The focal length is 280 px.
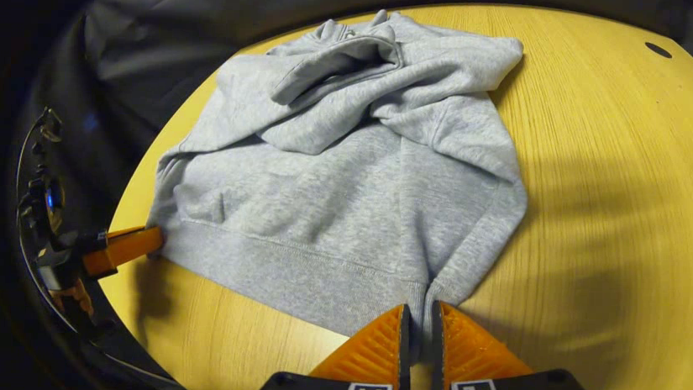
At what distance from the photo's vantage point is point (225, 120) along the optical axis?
0.976ft

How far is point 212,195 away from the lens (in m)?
0.26

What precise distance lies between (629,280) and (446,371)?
0.461 ft

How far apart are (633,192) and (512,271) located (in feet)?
0.40

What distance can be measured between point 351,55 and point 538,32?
294 mm

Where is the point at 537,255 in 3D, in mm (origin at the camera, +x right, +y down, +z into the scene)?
(112, 42, 128)

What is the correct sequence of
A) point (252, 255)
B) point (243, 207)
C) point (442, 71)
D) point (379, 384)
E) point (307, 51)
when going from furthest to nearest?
point (307, 51)
point (243, 207)
point (252, 255)
point (442, 71)
point (379, 384)

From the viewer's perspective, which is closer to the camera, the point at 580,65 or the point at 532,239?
the point at 532,239

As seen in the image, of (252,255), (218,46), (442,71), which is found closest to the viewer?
(442,71)

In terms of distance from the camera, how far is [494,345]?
0.08m

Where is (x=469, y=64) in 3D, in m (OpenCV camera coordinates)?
(0.084, -0.112, 0.163)

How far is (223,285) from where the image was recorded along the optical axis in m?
0.21

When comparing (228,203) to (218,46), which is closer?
(228,203)

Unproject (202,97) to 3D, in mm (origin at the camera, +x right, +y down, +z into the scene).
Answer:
(-359, -251, 535)

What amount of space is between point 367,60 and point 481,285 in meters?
0.21

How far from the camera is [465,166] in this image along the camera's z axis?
16.8 cm

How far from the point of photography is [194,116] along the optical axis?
0.48 metres

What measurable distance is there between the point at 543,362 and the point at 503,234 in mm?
95

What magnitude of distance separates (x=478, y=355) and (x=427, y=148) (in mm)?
155

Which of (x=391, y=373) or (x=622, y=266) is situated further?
(x=622, y=266)

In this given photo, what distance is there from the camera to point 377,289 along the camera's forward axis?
0.15 meters

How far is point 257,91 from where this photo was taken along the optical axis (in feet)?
0.89

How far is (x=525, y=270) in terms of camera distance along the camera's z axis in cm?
12.7
